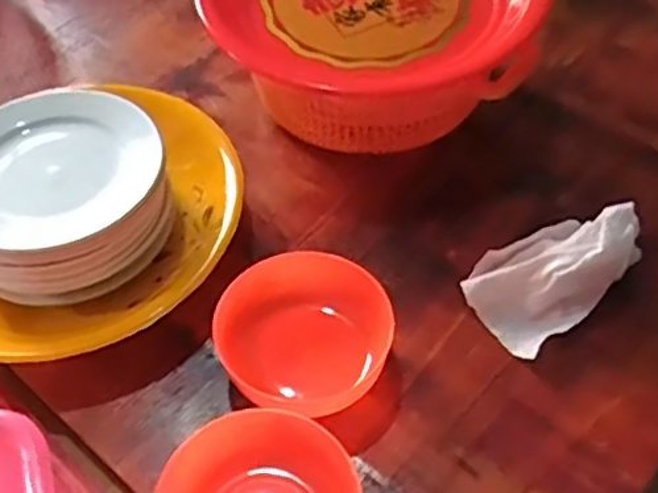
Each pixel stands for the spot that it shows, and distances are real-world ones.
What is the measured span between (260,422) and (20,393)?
16.7 centimetres

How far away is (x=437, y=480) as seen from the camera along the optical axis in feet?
1.420

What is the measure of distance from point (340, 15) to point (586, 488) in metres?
0.366

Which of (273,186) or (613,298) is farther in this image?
(273,186)

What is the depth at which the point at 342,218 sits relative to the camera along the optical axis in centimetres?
55.4

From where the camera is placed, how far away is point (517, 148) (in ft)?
1.877

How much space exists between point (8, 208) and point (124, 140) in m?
0.086

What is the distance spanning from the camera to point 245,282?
0.467 meters

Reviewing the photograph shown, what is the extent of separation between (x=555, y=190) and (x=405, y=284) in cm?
13.9

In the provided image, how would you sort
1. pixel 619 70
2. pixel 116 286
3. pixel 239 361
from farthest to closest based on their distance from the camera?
pixel 619 70, pixel 116 286, pixel 239 361

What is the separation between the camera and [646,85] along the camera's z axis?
631 mm

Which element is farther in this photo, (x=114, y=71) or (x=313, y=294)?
(x=114, y=71)

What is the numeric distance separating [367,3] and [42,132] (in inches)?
10.16

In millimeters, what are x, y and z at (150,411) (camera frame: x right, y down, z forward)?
(-110, 102, 473)

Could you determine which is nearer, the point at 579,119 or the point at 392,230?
the point at 392,230

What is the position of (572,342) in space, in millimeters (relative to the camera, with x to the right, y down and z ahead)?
(149, 58, 476)

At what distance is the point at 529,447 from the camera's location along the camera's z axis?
17.48 inches

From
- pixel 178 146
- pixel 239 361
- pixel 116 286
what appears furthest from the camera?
pixel 178 146

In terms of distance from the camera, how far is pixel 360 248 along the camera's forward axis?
0.538 m

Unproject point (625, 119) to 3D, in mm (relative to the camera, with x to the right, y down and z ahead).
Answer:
(231, -99, 611)

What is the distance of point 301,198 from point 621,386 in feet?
0.835

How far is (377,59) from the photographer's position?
55.4cm

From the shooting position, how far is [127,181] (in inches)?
19.46
